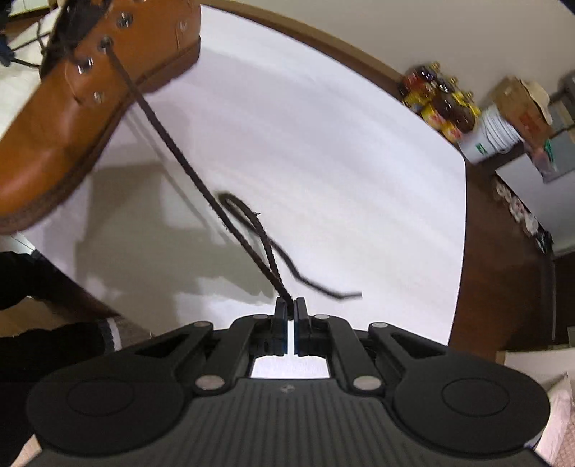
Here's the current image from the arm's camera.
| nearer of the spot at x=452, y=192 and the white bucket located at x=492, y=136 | spot at x=452, y=192 |
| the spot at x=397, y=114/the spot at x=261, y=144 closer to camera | spot at x=261, y=144 |
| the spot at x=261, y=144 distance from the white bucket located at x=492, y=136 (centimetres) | 172.1 |
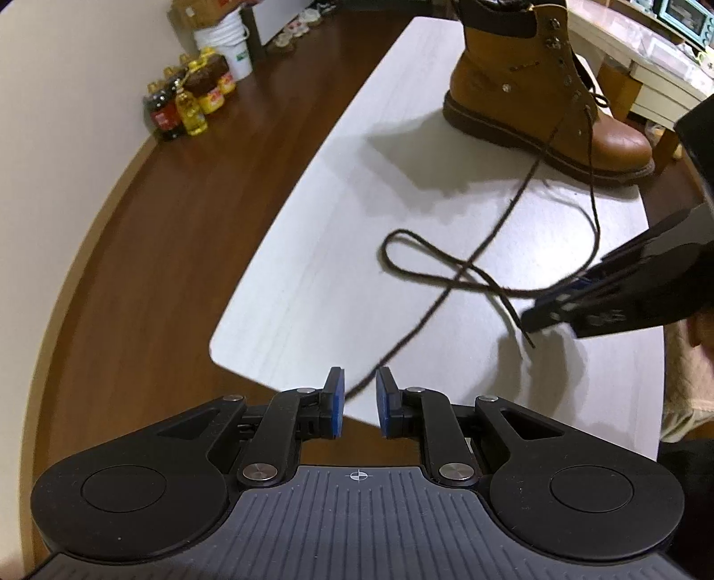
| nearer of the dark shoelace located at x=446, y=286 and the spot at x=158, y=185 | dark shoelace located at x=446, y=286 |
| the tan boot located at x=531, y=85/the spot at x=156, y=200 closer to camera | tan boot located at x=531, y=85 |
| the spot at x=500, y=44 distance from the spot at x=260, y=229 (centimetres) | 98.1 |
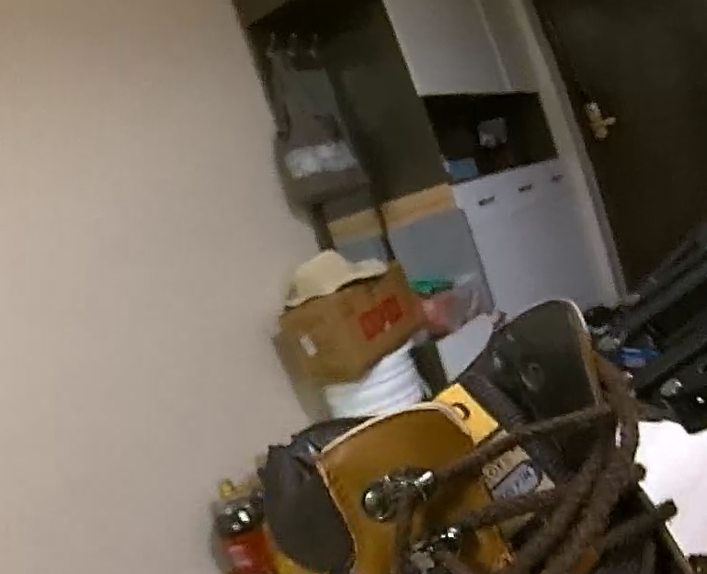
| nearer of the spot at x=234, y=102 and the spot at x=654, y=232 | spot at x=234, y=102 |
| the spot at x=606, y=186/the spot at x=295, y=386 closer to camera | spot at x=295, y=386 |
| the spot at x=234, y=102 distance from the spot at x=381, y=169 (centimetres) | 65.8 |
